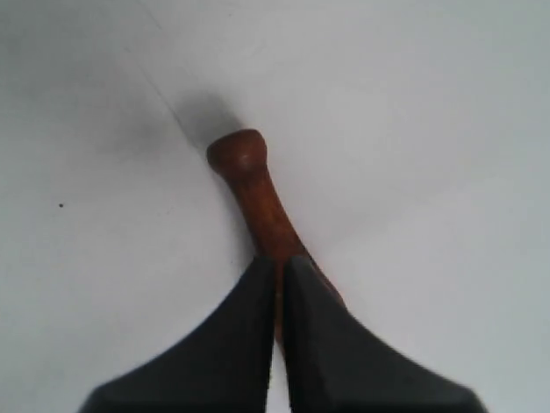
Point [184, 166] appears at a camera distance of 186 mm.
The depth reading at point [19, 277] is 176 mm.
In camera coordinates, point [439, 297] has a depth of 199 mm.
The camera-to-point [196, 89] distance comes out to 187 mm.
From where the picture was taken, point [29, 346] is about 177 mm away.
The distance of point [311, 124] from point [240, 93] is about 35 mm.
